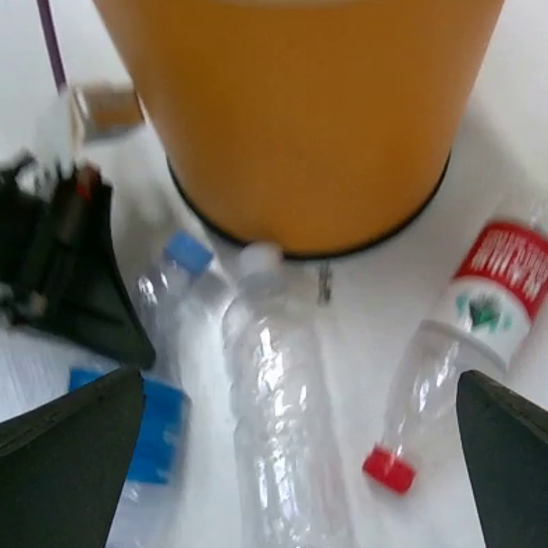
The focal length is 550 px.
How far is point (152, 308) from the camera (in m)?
0.41
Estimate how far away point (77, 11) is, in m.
0.49
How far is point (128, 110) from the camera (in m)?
0.34
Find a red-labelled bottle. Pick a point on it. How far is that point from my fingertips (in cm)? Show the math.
Where the fingertips would meet: pixel (296, 382), depth: about 14.9 cm
Red-labelled bottle: pixel (477, 326), depth: about 34.0 cm
Forward = object depth - fingertip depth = 34.0 - 14.9 = 19.1 cm
Right of the fingertips: about 10.5 cm
Down from the fingertips: about -1.0 cm
Distance = sqrt(forward^2 + right^2 + down^2) = sqrt(19.1^2 + 10.5^2 + (-1.0)^2) = 21.8 cm
